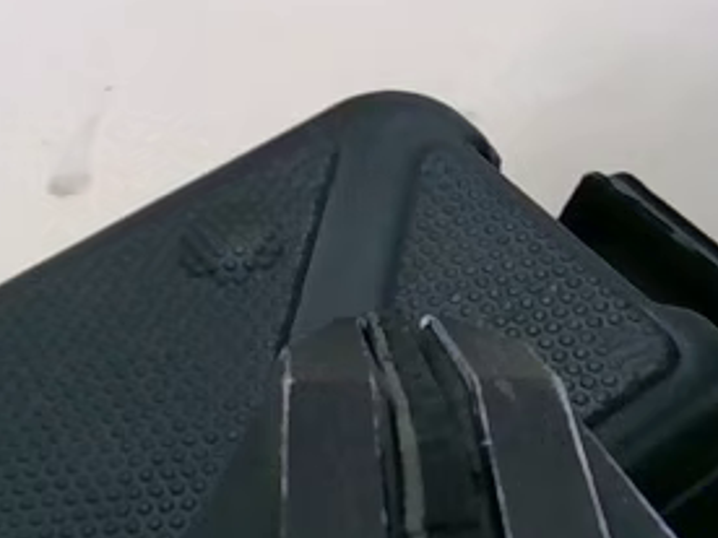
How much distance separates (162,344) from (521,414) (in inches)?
2.19

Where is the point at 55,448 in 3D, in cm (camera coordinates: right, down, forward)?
(-3.2, 1.9, 10.8)

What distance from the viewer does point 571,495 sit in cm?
6.4

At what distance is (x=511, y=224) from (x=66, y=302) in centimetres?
5.3

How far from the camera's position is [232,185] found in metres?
0.132

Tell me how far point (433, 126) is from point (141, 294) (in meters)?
0.042

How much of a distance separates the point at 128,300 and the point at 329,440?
59 millimetres

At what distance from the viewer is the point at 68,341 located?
0.118 metres

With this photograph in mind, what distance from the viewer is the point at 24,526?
101 millimetres

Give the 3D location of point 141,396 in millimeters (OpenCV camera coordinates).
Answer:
(-23, 14, 110)

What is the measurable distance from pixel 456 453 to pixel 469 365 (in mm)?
11

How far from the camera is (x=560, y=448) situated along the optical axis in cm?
6.7

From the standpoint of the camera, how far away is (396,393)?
0.073 m

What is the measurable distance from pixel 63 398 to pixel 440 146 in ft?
0.180

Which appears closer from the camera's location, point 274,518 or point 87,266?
point 274,518

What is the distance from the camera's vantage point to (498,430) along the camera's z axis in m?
0.068

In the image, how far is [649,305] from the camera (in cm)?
11.0

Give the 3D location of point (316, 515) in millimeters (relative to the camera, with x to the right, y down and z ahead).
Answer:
(-3, 15, 61)

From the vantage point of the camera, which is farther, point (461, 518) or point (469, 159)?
point (469, 159)

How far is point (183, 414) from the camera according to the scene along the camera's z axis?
10.7 cm
